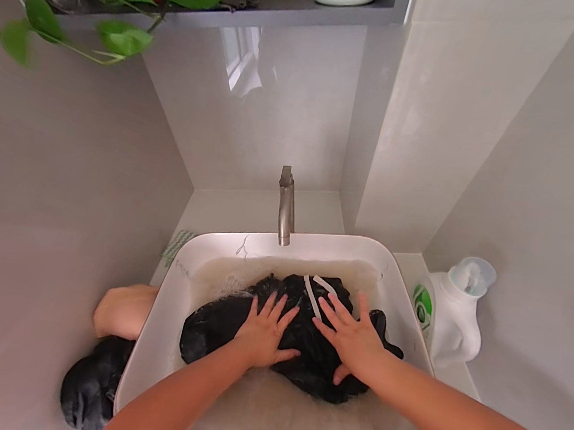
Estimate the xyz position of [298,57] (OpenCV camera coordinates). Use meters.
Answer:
(0.029, -0.392, 0.597)

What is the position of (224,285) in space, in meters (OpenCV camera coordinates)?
(-0.151, 0.169, 0.577)

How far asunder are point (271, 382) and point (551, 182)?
1.865ft

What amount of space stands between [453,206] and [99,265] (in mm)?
885

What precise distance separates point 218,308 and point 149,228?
398 millimetres

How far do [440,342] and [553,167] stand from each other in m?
0.34

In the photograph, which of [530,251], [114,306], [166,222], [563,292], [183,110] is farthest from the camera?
[166,222]

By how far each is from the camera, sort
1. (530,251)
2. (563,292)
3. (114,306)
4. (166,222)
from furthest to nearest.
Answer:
1. (166,222)
2. (114,306)
3. (530,251)
4. (563,292)

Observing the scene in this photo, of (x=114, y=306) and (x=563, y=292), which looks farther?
(x=114, y=306)

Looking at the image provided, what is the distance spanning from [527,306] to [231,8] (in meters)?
0.65

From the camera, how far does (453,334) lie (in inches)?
16.96

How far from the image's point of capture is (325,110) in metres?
0.69

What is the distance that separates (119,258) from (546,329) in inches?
36.12

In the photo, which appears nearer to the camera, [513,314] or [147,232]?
[513,314]

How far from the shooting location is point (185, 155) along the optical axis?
79.2 cm

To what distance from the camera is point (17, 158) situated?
38.7 cm

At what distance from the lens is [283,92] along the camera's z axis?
2.168ft

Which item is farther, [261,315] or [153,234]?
[153,234]

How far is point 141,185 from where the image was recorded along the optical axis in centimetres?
70.0

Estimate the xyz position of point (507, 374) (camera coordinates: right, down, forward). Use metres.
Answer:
(0.387, 0.279, 0.423)

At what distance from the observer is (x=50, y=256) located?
514 mm

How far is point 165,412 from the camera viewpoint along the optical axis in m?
0.29

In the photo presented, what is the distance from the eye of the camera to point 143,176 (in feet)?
2.28
